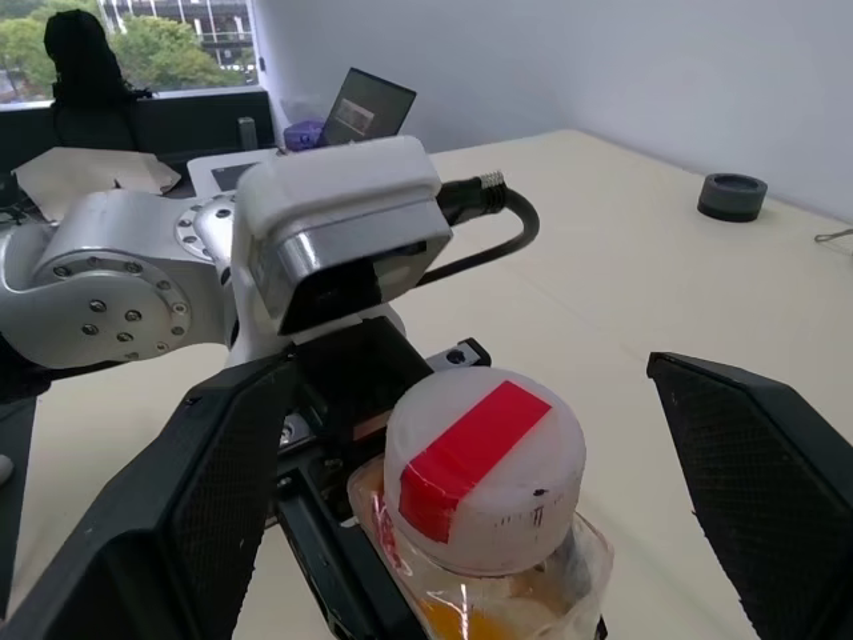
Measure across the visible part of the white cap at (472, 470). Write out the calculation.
True size ≈ 3.5 cm
Opposite edges: (386, 464), (580, 479)
Apparent size = √((580 − 386)² + (479 − 464)²) = 195 px
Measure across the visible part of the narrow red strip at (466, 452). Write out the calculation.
True size ≈ 3.3 cm
Opposite edges: (410, 524), (518, 387)
Apparent size = √((518 − 410)² + (524 − 387)²) = 174 px
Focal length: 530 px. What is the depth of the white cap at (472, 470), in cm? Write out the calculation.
Distance = focal length × true size ÷ apparent size = 530 × 3.5 ÷ 195 = 9.5 cm
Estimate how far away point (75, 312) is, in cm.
19.2
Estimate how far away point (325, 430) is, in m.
0.138
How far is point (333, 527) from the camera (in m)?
0.130
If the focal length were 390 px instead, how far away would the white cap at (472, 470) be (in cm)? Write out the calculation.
Distance = focal length × true size ÷ apparent size = 390 × 3.5 ÷ 195 = 7.0 cm
